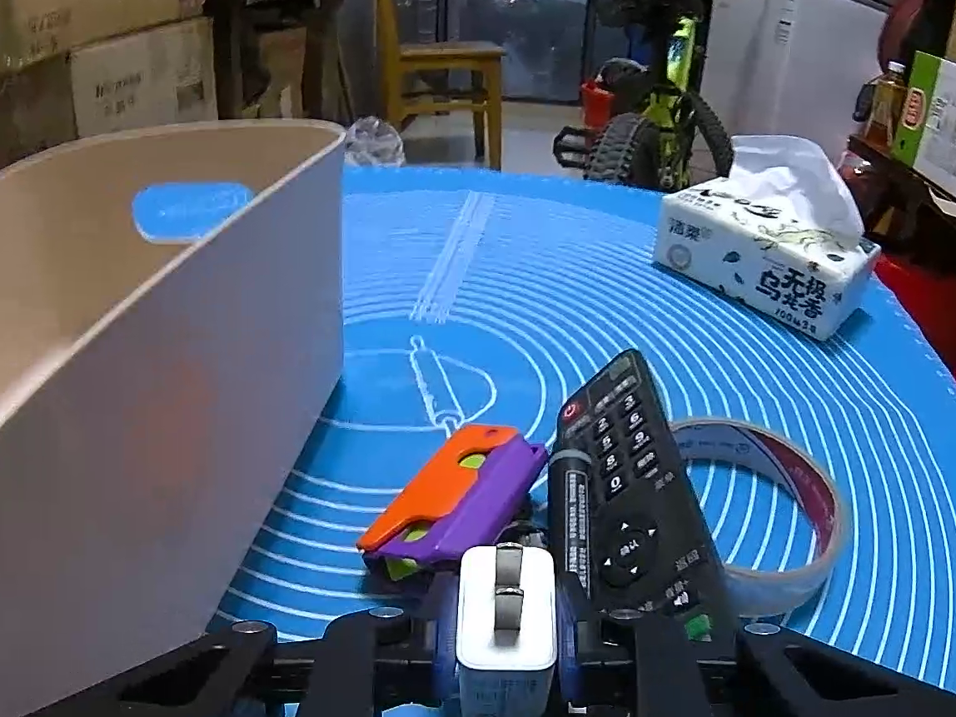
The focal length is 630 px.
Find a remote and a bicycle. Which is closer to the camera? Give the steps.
Remote: at (629, 530), depth ≈ 19.4 cm
Bicycle: at (638, 117), depth ≈ 67.6 cm
Compare the depths: 19.4 < 67.6
Answer: remote
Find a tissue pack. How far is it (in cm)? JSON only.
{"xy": [754, 252], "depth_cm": 35.3}
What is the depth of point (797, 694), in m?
0.07
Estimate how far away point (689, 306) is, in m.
0.37
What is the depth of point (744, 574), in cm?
19.5
